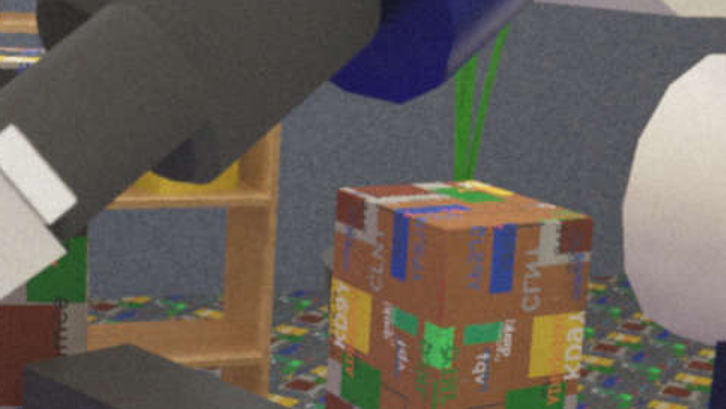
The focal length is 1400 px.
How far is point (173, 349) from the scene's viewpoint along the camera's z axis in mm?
1683

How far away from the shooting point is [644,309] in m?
0.482

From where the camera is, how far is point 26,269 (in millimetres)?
196

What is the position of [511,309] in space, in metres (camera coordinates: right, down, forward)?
(0.053, 0.038, 0.503)

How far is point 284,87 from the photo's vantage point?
251 mm

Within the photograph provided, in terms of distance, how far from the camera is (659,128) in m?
0.462

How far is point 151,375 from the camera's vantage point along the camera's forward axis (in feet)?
2.276

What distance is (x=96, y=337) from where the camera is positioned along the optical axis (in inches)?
67.39

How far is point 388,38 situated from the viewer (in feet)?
0.896

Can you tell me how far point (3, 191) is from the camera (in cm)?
19.5
